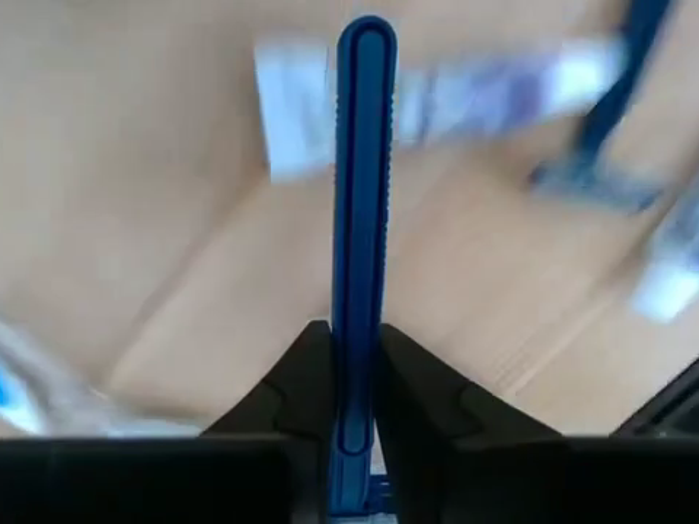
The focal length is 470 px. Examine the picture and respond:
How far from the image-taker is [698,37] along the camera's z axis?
173 millimetres

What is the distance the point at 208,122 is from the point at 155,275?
0.188ft

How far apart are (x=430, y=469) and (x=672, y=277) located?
0.174 metres

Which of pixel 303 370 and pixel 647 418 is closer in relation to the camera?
pixel 303 370

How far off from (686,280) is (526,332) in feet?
0.209

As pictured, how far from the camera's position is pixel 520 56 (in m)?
0.163

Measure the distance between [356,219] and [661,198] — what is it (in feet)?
0.532

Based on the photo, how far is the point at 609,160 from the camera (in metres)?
0.183

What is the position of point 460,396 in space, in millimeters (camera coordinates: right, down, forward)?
(16, 20, 70)

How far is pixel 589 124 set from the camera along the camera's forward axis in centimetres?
17.4

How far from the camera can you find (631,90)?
0.564 ft

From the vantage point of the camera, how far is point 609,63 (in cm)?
16.6

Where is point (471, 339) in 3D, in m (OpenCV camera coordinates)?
(0.050, 0.032, 0.200)

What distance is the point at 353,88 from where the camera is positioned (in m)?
0.080

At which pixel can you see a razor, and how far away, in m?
(605, 118), 0.174 m

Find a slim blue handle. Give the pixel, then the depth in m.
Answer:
[363, 342], 0.090 m

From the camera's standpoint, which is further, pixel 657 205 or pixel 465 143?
pixel 657 205

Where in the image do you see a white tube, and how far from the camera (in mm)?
(437,95), 156 mm

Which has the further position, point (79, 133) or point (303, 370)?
point (79, 133)

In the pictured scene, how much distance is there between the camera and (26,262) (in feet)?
0.501
